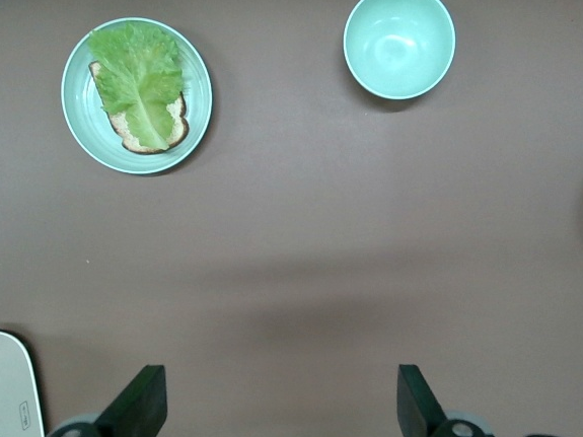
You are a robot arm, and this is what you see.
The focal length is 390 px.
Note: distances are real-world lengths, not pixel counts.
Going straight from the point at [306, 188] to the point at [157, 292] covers 10 inches.
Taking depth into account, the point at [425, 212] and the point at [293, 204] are 7 inches apart.
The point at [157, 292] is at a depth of 22 inches.
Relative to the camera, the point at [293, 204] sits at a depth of 21 inches.
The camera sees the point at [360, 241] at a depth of 21 inches.
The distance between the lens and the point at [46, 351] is 23 inches.
